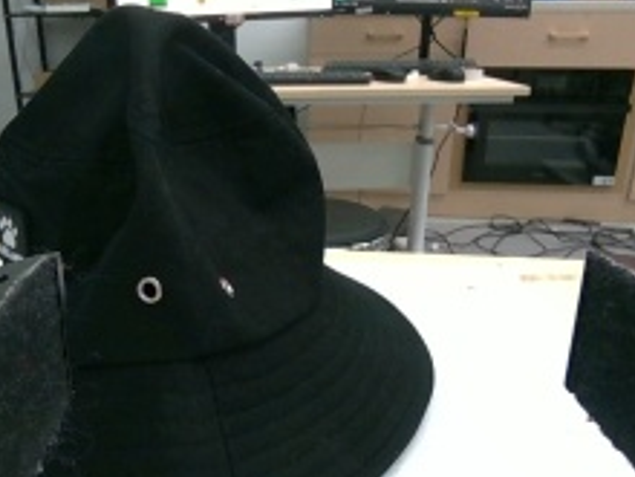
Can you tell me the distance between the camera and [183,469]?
0.598 ft

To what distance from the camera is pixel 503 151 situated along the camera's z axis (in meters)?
2.682

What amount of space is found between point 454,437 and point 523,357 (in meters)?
0.085

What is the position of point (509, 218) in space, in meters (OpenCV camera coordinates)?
(0.788, -0.081, 2.706)

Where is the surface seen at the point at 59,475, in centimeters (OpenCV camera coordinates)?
(-7.8, 7.1, 17.9)

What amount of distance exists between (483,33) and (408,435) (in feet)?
7.923

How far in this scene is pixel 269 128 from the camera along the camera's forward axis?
27.5 centimetres

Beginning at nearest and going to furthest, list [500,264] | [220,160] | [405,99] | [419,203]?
[220,160]
[500,264]
[405,99]
[419,203]

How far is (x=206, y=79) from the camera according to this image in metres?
0.260

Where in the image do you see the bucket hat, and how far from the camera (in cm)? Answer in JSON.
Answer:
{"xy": [191, 336], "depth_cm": 19.4}

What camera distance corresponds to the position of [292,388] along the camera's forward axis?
0.228 metres

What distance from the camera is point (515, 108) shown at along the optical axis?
8.590ft

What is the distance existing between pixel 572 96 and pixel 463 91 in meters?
1.257

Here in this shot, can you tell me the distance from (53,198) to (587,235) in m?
2.548

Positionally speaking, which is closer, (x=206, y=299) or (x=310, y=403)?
(x=206, y=299)

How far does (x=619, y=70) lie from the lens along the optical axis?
2558mm

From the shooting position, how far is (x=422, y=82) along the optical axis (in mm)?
1640

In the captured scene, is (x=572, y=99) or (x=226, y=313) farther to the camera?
(x=572, y=99)
